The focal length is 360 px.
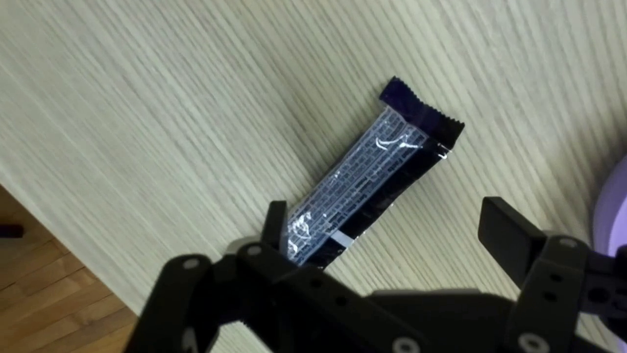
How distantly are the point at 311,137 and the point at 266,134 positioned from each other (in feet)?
0.079

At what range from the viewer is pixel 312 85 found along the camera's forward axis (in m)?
0.181

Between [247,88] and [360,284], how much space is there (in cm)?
13.3

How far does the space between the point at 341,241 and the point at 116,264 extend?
139 millimetres

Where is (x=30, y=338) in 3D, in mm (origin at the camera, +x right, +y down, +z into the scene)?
(-941, 545, 1174)

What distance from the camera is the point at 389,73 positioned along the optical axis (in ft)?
0.585

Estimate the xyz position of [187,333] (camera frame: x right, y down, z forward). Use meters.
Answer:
(-0.030, 0.037, 0.083)

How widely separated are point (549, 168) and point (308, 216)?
0.133 m

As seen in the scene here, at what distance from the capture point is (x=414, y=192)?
0.200 metres

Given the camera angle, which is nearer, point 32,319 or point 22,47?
point 22,47

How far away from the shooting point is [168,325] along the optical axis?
3.21 inches

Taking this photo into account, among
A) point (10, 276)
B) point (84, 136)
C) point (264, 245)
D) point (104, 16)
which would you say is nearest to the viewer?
point (264, 245)

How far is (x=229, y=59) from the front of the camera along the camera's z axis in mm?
177

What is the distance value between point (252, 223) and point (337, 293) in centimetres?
12.9

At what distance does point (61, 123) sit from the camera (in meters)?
0.189

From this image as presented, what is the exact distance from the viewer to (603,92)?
0.180 m

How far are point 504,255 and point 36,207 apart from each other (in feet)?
0.802

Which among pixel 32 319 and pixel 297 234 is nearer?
pixel 297 234

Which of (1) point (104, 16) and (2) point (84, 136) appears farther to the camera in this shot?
(2) point (84, 136)

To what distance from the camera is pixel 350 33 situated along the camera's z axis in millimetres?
172

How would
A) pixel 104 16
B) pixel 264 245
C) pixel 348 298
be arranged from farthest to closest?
pixel 104 16 → pixel 264 245 → pixel 348 298

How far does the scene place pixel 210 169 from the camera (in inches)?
7.75

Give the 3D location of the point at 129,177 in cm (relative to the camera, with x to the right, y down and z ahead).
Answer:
(-10.5, 0.3, 19.9)
